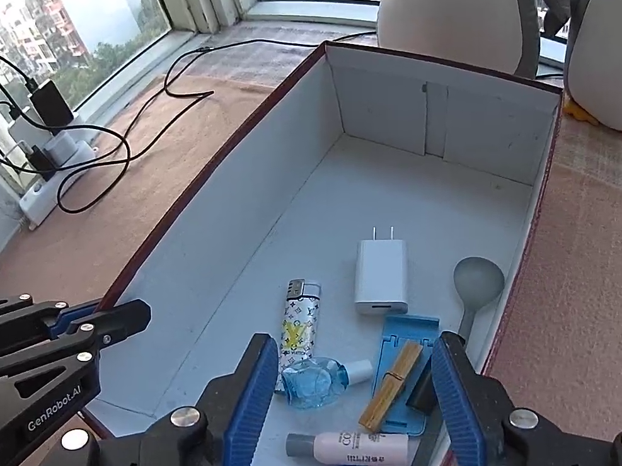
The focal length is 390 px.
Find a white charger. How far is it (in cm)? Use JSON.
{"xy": [381, 276], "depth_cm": 25.3}
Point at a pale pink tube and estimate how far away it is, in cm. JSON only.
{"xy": [351, 449], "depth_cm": 19.8}
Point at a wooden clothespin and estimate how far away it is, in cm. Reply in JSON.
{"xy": [394, 386], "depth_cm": 21.7}
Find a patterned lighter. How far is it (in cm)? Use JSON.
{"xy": [297, 324], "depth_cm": 25.4}
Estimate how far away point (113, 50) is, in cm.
47.3
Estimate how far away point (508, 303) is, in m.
0.15
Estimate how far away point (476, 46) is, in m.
0.33
